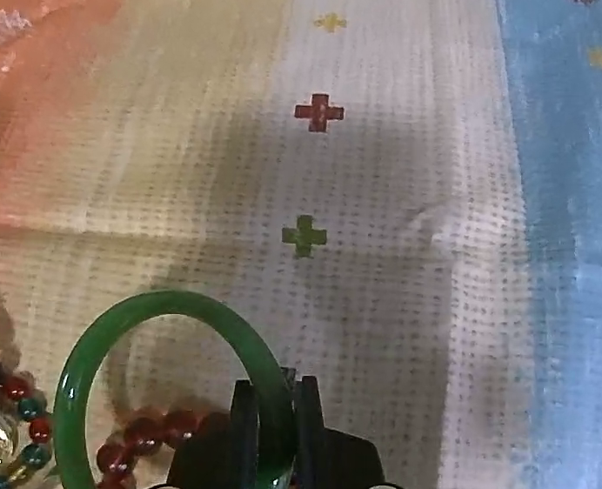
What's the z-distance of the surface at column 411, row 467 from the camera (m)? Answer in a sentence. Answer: The surface at column 411, row 467 sits about 0.155 m away.
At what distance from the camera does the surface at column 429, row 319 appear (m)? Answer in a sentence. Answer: I'd say 0.177 m.
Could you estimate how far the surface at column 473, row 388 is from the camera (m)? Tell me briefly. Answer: Close to 0.166 m.
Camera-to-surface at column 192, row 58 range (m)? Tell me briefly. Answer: Roughly 0.239 m.
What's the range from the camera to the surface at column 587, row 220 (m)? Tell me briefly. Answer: Close to 0.192 m.
